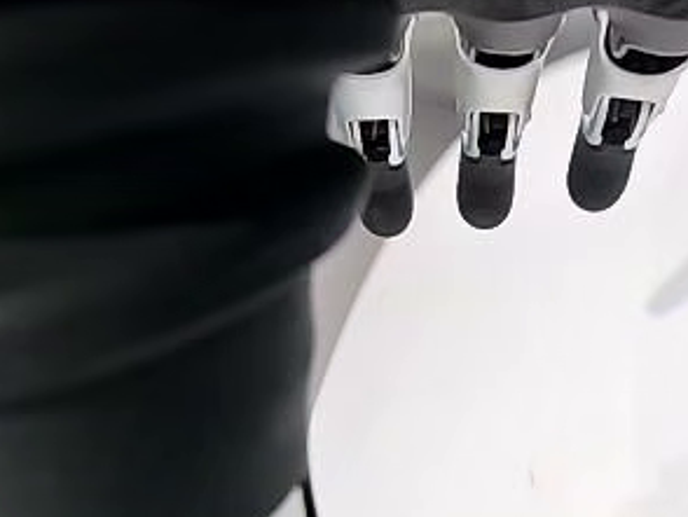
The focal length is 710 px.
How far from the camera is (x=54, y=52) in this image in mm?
45

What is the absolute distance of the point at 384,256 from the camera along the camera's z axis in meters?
0.530

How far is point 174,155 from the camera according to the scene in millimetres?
51

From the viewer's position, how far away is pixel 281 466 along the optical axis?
69 millimetres

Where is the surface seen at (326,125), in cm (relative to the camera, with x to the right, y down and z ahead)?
(-0.1, -1.1, 6.0)

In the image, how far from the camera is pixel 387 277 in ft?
1.695

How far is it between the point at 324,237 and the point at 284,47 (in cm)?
1.5

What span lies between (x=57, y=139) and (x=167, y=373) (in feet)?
0.064

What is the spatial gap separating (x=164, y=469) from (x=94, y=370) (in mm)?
12

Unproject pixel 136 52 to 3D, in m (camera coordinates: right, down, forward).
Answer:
(-0.012, -0.013, 0.046)

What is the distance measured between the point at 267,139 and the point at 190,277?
0.038ft

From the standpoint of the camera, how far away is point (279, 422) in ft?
0.217

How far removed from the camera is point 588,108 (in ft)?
0.441

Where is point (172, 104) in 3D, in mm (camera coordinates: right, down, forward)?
(-11, -10, 49)

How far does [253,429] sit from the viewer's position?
0.065 m

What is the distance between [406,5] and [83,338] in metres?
0.047

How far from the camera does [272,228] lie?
2.18 inches
